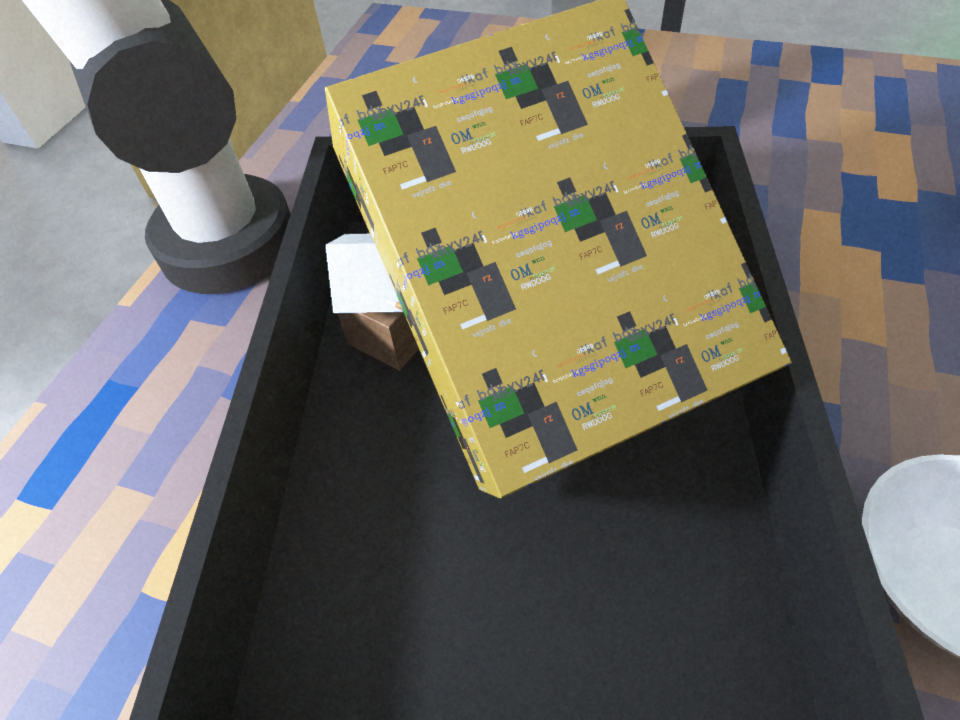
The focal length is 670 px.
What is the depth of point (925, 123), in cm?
58.1
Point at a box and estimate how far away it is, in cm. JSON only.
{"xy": [551, 240], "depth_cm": 31.3}
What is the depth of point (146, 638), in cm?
35.4
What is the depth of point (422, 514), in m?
0.384
